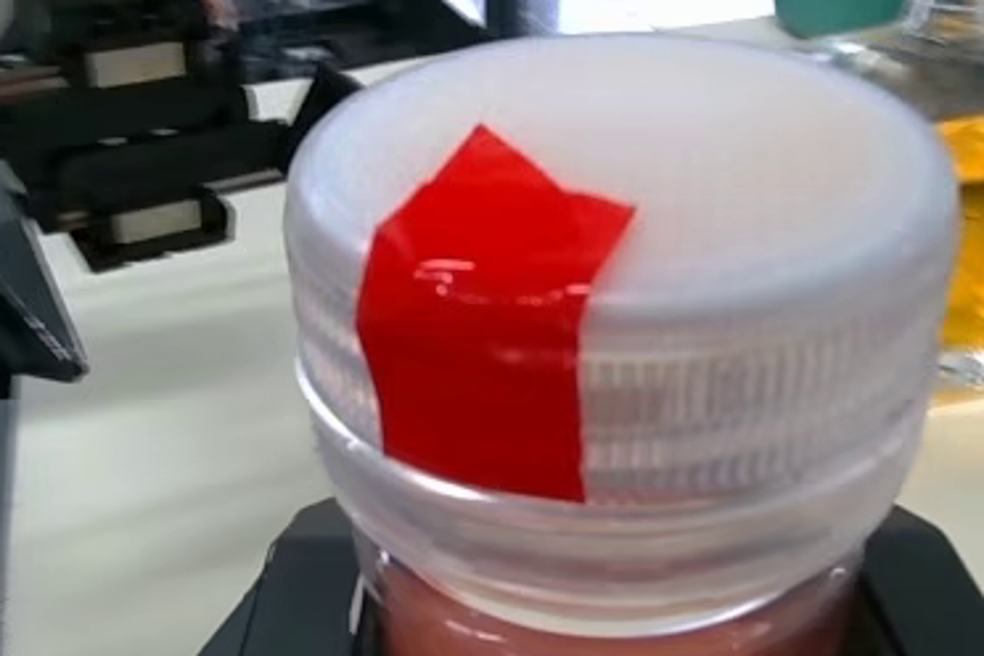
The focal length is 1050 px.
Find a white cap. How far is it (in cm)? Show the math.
Location: (757, 506)
Opposite edges: (300, 329), (937, 329)
Apparent span = 937 - 300 = 637 px
Actual span: about 3.7 cm
Distance = focal length * actual span / apparent span = 1050 * 3.7 / 637 = 6.1 cm
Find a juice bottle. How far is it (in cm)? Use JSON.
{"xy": [622, 294], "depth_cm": 5.3}
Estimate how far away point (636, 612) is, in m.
0.06
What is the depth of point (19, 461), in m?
0.35
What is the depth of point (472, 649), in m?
0.07
